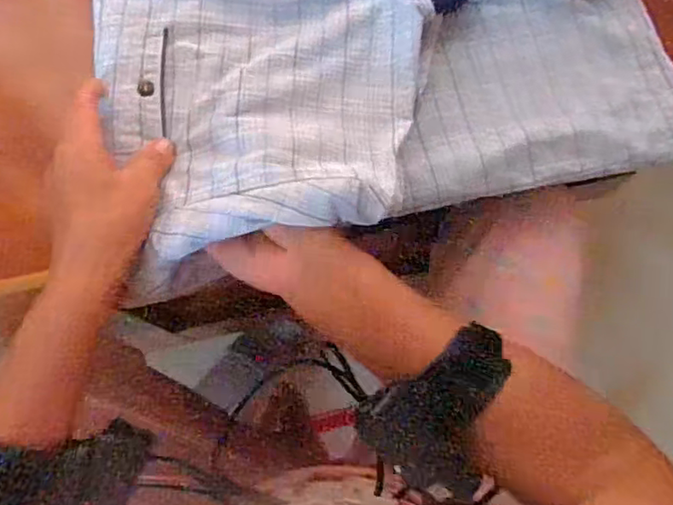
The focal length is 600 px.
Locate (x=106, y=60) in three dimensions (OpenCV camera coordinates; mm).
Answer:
(-161, -135, 407)

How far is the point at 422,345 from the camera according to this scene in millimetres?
368

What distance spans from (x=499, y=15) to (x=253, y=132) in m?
0.228

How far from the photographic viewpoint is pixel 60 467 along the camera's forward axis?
1.092ft

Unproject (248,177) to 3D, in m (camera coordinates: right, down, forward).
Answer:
(-0.054, -0.046, 0.361)

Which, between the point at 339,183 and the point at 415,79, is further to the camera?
the point at 415,79

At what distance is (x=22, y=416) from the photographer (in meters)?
0.315

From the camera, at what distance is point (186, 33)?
1.384 ft

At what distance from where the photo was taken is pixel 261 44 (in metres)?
0.429

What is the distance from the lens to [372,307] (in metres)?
0.376

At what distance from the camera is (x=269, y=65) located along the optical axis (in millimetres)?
410

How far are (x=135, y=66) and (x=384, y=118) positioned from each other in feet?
0.586

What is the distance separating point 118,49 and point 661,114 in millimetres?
399

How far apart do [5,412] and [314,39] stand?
30.2 centimetres

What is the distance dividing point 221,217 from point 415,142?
159 mm

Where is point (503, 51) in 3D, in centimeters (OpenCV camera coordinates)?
(13.1, -15.8, 45.9)

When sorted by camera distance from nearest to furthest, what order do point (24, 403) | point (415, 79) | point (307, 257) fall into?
point (24, 403), point (307, 257), point (415, 79)

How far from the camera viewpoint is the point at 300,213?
0.352 m

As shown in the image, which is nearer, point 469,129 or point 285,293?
point 285,293

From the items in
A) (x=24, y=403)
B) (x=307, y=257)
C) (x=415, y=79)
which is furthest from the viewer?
(x=415, y=79)

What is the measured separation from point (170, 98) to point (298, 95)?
8.9 centimetres

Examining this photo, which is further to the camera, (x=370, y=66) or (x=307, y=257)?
(x=370, y=66)

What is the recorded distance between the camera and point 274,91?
405 millimetres
